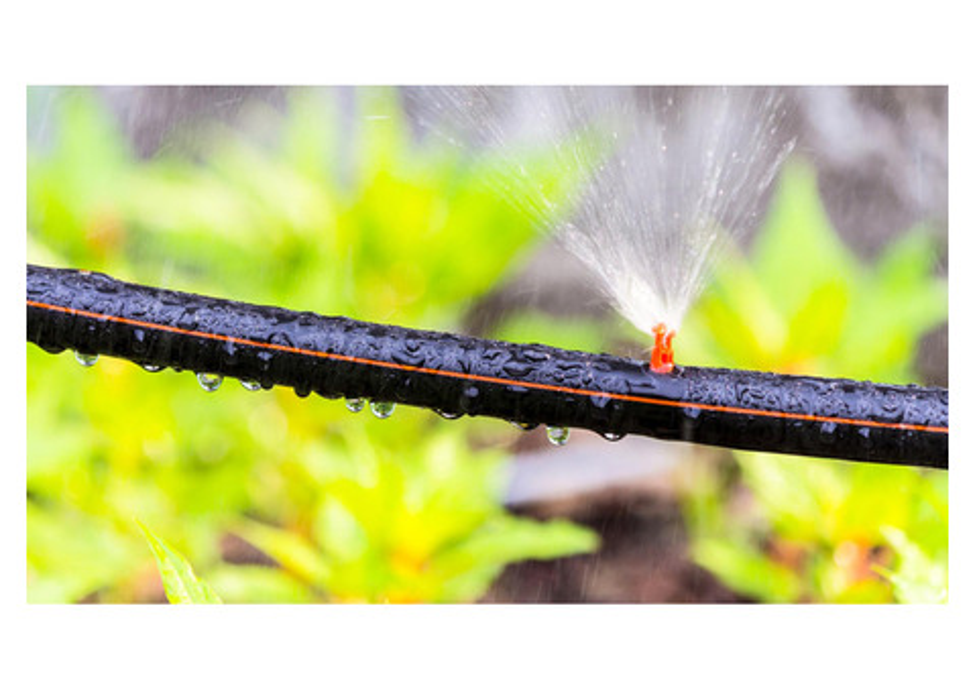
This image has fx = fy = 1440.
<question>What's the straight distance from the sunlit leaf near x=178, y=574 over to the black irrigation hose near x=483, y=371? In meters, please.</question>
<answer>roughly 0.103 m</answer>
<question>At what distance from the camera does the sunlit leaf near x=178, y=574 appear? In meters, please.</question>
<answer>That's 0.335 m.</answer>
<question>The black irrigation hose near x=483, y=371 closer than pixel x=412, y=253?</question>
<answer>yes</answer>
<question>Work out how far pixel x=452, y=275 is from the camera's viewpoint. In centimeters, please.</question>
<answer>Around 35.3 cm.</answer>
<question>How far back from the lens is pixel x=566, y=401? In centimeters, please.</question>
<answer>Depth: 27.7 cm.</answer>
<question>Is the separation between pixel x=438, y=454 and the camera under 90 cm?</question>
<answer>yes</answer>
